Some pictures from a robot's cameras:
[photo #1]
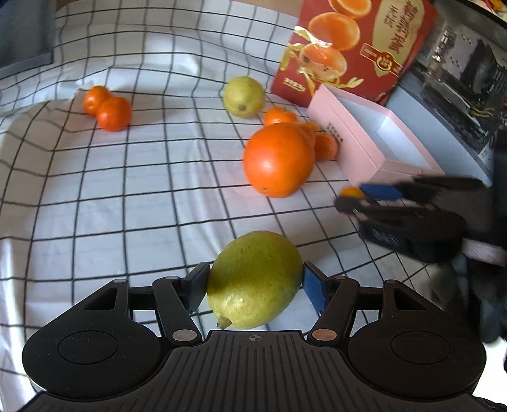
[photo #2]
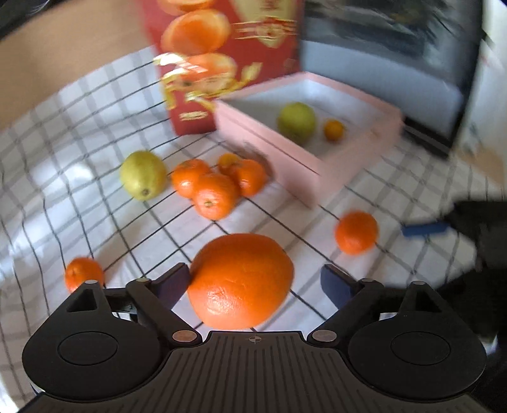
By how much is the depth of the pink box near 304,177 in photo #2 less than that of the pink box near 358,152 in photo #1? 52 mm
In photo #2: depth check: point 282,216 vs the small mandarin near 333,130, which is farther The small mandarin near 333,130
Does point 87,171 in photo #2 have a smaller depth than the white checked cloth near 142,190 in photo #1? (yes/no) No
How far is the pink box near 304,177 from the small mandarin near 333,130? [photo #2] 130 mm
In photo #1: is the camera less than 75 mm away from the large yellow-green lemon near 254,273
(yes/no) No
